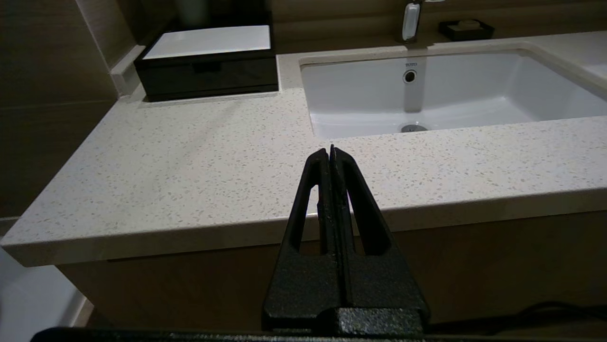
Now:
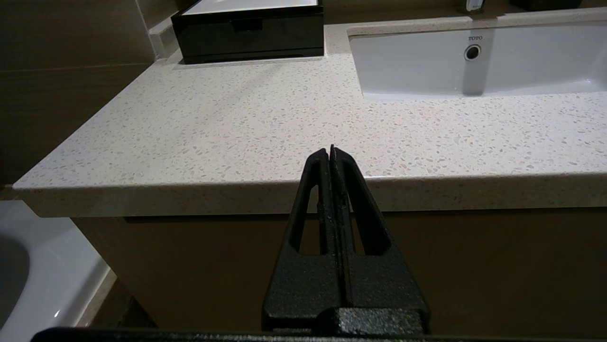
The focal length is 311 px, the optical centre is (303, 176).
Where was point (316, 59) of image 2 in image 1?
[271, 94]
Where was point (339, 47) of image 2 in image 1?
[292, 81]
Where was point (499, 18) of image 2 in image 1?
[428, 47]
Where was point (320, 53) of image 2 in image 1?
[275, 88]
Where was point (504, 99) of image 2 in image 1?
[427, 134]
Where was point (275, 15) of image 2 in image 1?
[233, 58]
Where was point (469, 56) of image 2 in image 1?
[407, 79]
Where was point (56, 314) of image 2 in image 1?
out of view
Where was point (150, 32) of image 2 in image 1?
[112, 72]
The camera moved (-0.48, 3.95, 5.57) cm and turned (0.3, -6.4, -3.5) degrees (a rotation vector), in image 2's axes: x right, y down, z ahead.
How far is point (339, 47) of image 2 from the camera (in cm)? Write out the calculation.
In image 1: (292, 81)
Lens distortion: small
Corrected for the turn = (292, 81) rotated by (-0.3, 6.4, 3.5) degrees = (333, 83)
Parallax in y = 83 − 47 = 36 px
Pixels from centre = 83 − 176 = -93 px
Depth = (focal length × move down − pixels from centre × move ahead) ÷ parallax = (311 × 3.95 − (-93) × 5.57) ÷ 36 = (1228.45 − (-518.01)) ÷ 36 = 1746.46 ÷ 36 = 48.5 cm
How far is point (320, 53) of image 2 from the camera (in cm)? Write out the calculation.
In image 1: (275, 88)
Lens distortion: small
Corrected for the turn = (275, 88) rotated by (-0.3, 6.4, 3.5) degrees = (315, 90)
Parallax in y = 90 − 53 = 37 px
Pixels from centre = 90 − 176 = -86 px
Depth = (focal length × move down − pixels from centre × move ahead) ÷ parallax = (311 × 3.95 − (-86) × 5.57) ÷ 37 = (1228.45 − (-479.02)) ÷ 37 = 1707.47 ÷ 37 = 46.1 cm
